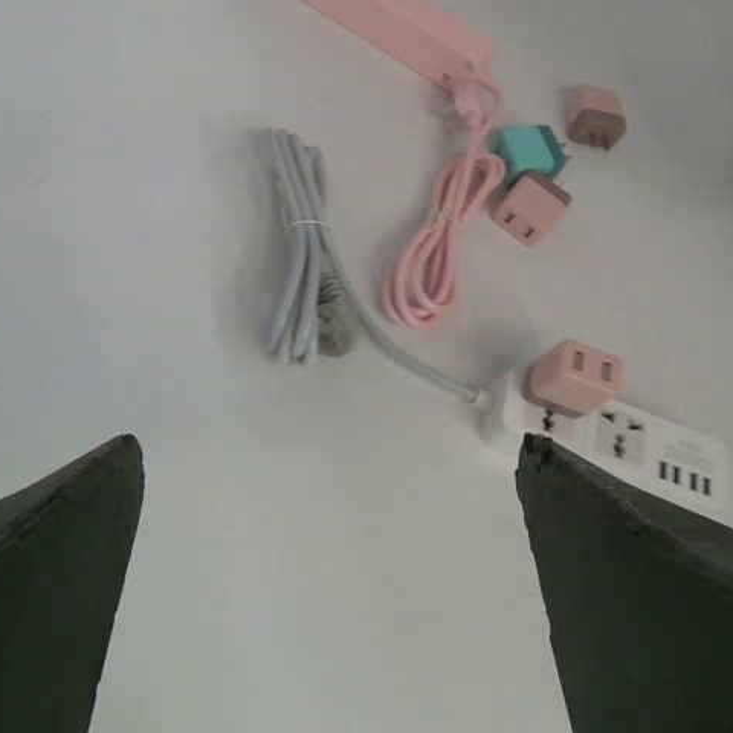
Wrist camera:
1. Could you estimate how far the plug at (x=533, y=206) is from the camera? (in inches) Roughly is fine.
19 in
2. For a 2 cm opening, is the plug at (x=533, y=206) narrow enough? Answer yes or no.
No
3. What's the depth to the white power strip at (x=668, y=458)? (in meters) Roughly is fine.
0.41 m
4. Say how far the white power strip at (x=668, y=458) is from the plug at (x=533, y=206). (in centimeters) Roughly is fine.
20 cm
